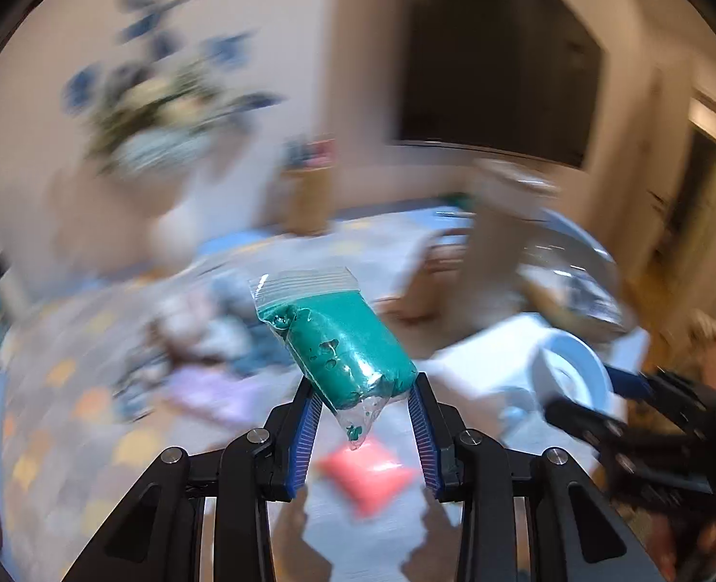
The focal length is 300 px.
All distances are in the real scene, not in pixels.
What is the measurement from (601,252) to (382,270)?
0.452 metres

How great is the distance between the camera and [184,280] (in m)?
0.368

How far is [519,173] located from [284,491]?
237mm

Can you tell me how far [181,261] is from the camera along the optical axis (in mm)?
365

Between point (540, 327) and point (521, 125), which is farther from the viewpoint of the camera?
point (521, 125)

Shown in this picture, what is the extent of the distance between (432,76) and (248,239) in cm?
41.4

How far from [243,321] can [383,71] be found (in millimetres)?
487

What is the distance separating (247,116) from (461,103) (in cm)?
37.1

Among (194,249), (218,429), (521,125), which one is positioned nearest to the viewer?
(218,429)

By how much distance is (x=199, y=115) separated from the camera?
10.54 inches

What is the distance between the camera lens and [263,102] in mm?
359

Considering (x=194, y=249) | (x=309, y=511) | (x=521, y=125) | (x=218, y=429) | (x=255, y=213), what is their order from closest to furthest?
(x=309, y=511) < (x=218, y=429) < (x=194, y=249) < (x=255, y=213) < (x=521, y=125)

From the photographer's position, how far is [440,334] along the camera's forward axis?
12.24 inches

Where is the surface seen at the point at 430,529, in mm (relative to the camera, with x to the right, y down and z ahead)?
(55, 179, 164)

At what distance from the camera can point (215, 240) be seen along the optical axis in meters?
0.469

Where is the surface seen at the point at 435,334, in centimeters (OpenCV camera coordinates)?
(8.7, 4.8, 32.0)

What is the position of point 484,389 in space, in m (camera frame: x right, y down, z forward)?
(0.099, 0.076, 0.206)

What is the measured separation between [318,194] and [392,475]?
15.27 inches

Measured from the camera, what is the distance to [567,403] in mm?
112

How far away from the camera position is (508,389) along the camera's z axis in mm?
203

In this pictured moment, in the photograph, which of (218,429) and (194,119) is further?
(194,119)

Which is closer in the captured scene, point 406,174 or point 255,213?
point 255,213

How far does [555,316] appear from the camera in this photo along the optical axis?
0.302m
